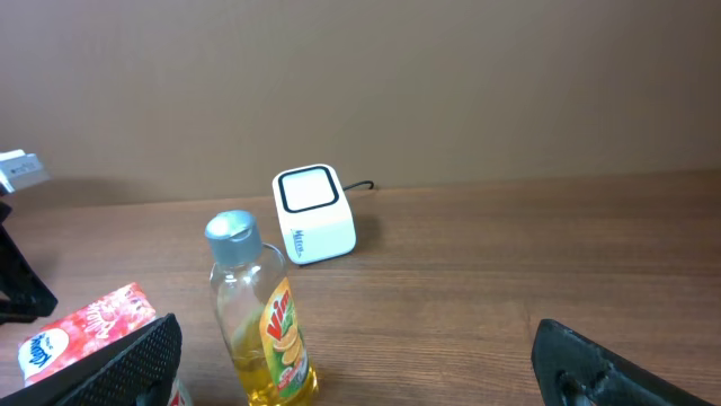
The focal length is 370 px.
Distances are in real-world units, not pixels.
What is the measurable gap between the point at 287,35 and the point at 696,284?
0.580 meters

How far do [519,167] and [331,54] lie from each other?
0.348 metres

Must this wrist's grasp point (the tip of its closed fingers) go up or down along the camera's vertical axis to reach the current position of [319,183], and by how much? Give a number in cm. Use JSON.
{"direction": "up", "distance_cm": 6.0}

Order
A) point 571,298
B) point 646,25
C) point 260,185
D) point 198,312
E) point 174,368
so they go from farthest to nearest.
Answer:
point 260,185
point 646,25
point 198,312
point 571,298
point 174,368

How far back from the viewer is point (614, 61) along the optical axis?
499 mm

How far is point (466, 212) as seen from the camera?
1.733ft

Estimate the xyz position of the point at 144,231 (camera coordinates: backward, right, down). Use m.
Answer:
(-0.624, -0.364, 0.051)

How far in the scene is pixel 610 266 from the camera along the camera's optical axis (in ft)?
1.254

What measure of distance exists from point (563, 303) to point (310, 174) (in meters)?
0.337

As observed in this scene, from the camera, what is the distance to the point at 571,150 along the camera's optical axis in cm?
56.5

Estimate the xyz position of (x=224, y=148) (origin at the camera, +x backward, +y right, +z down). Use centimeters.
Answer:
(-66.1, -23.9, -9.8)

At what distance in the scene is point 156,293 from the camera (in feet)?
1.481

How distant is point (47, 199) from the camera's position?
788 mm

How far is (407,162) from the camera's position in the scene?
0.618 m

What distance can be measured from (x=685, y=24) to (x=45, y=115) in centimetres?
104.4

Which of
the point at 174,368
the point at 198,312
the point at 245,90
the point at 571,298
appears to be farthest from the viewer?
the point at 245,90

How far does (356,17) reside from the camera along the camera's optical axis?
1.727 feet

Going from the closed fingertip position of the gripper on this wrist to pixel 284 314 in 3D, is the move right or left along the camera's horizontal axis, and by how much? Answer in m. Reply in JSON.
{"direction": "left", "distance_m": 0.049}

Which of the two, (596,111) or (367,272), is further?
(596,111)

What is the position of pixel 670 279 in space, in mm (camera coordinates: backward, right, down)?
(-354, 307, 75)

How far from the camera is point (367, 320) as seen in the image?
1.185 ft

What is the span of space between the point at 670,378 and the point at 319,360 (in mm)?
271

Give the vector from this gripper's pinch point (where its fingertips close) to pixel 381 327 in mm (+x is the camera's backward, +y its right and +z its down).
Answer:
(-256, 24, 86)

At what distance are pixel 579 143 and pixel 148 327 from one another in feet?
2.053

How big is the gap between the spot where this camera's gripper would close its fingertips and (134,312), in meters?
0.211

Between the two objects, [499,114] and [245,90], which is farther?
[245,90]
